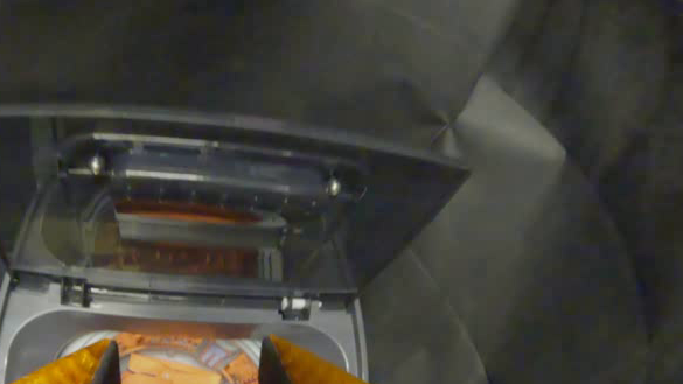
is the spot at (116, 224) further away than 6 in from cam
True or false? true
Say how far the spot at (452, 313) is from the spot at (166, 203). 23.5 in
Tell me how far into the scene the spot at (452, 313) sits, measured from the camera. 25.5 in
Find the distance between the spot at (105, 328) and the camera. 10.8 in
From where this photo was taken, how far away is the spot at (64, 377)? 3.3 in
